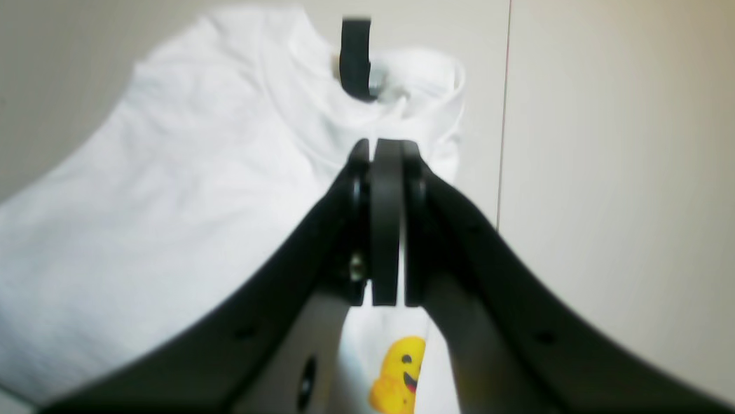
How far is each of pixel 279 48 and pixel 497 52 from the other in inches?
7.56

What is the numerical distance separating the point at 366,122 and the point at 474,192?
9.2 centimetres

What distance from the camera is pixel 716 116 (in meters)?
0.341

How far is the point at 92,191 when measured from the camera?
22.5 cm

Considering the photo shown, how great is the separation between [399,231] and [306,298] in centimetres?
3.2

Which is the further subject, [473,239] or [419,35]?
[419,35]

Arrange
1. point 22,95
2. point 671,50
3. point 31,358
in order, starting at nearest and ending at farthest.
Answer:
point 31,358, point 22,95, point 671,50

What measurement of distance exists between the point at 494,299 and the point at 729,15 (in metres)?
0.652

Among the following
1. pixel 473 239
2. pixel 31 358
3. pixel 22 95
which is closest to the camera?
pixel 473 239

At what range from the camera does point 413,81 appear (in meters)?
0.307

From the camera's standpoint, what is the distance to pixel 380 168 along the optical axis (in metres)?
0.099

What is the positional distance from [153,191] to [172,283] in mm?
58

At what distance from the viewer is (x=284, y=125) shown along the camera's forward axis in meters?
0.269

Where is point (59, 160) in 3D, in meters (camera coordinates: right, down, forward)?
(-0.178, -0.027, 0.234)

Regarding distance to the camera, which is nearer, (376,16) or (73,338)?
(73,338)

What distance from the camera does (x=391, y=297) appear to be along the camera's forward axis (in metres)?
0.093

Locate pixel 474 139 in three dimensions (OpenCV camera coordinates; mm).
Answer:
(81, -51, 284)

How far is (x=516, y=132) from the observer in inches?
11.54

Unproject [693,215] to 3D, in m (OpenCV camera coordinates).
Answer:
(0.249, 0.006, 0.275)

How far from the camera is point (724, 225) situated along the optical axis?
0.274 metres

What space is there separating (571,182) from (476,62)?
0.439 feet

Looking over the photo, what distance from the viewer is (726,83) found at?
37.3cm
